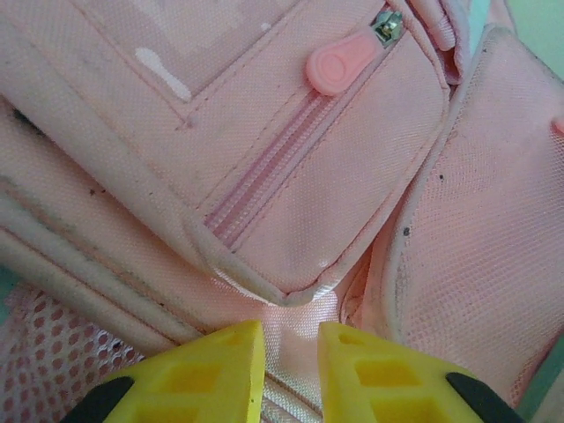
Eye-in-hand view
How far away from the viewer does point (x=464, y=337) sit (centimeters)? Depth: 11.7 centimeters.
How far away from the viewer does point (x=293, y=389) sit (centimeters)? Depth: 10.0 centimeters.
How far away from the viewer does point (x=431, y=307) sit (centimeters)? Depth: 11.3 centimeters.
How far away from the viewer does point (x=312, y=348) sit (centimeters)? Depth: 10.5 centimeters.
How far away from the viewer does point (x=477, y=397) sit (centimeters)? Depth: 5.7 centimeters.
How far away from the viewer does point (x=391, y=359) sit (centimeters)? Depth: 7.0 centimeters.
